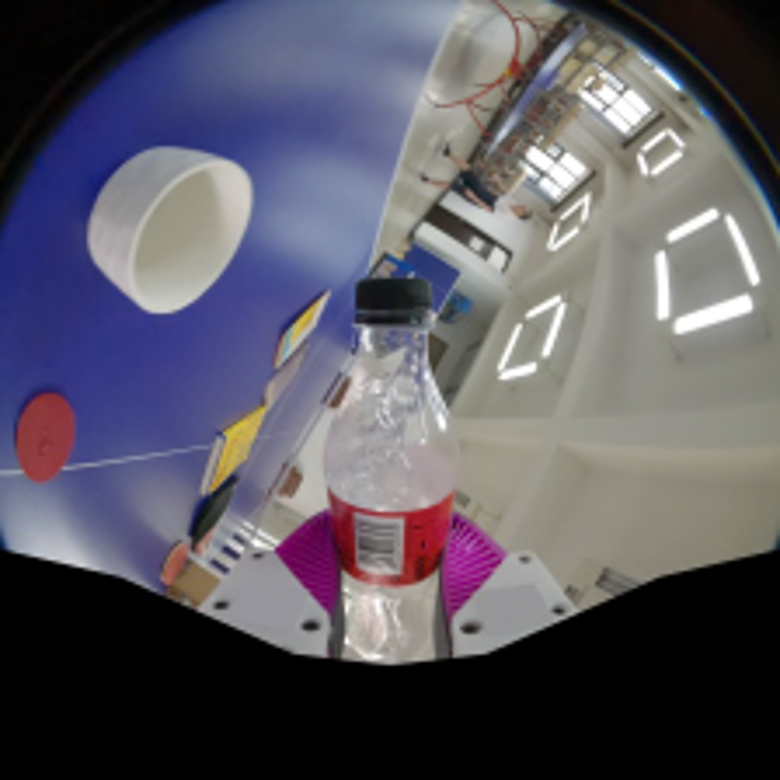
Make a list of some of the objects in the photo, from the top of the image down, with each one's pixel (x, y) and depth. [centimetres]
- black round object: [214, 506]; 73.7 cm
- red disc: [175, 558]; 55.4 cm

